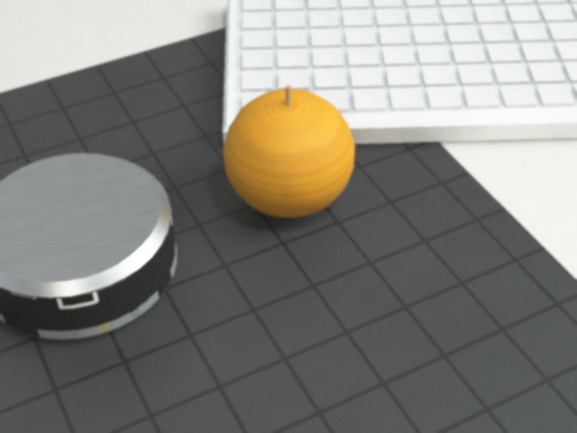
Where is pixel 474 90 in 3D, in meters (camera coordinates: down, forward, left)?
(-0.065, 0.471, -0.096)

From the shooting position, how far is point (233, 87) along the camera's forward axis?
18.89 inches

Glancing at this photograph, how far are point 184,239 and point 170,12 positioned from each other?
0.195 m

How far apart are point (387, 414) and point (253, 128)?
0.134 metres

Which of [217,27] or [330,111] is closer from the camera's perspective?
[330,111]

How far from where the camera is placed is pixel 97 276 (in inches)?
14.13

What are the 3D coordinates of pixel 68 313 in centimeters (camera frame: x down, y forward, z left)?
(3.8, 36.3, 8.7)

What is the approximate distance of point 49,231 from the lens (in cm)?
37.6

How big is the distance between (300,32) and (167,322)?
0.202 metres

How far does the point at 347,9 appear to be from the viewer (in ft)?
1.741

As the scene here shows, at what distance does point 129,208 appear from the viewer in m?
0.385

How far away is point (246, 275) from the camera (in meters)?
0.404

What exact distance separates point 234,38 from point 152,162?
9.8cm

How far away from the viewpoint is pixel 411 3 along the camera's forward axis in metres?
0.532

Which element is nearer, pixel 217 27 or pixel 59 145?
pixel 59 145

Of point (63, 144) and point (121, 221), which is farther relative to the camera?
point (63, 144)

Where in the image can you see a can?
(82, 245)

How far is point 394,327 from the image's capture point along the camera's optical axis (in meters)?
0.383
